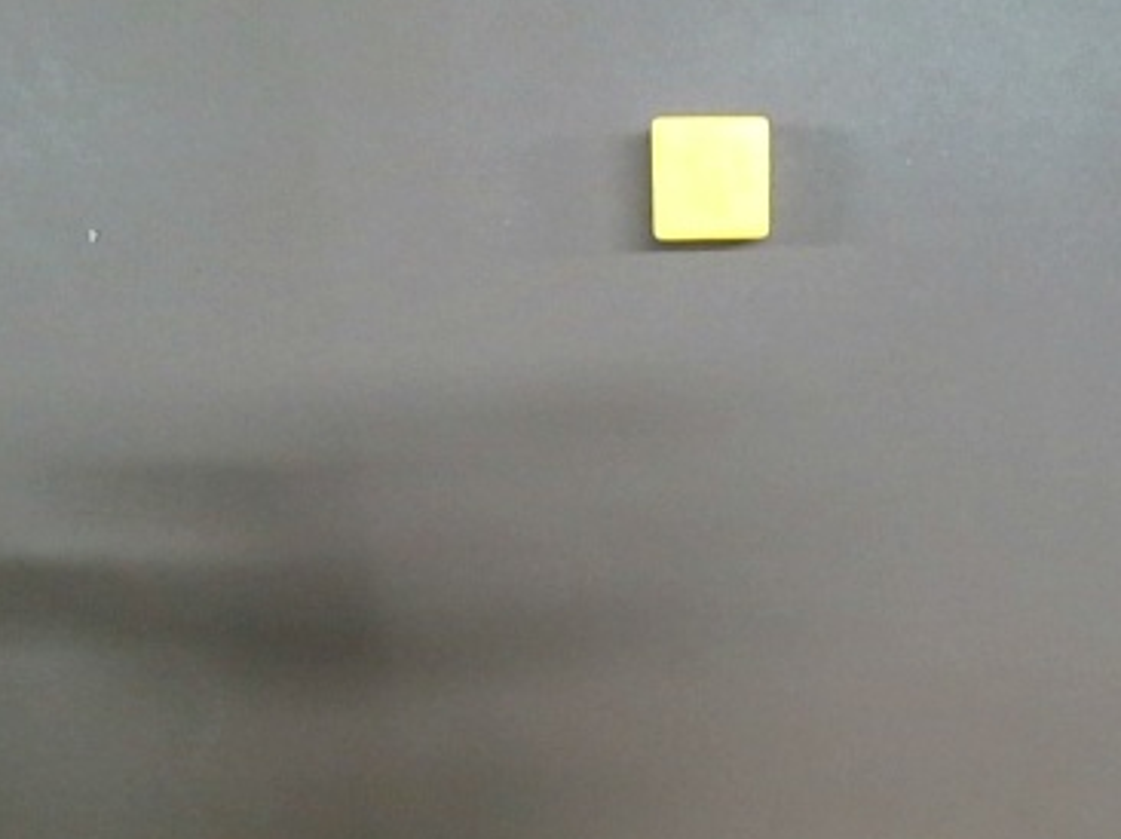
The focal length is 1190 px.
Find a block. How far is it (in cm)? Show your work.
Pixel: (712, 179)
Endpoints: (710, 114), (710, 243)
Size in pixels = 243 - 114 = 129 px
Actual size: about 5.3 cm
Distance from the camera = focal length * actual size / size in pixels = 1190 * 5.3 / 129 = 48.9 cm
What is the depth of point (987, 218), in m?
0.55
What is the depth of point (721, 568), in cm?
60.1
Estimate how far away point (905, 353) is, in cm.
56.8
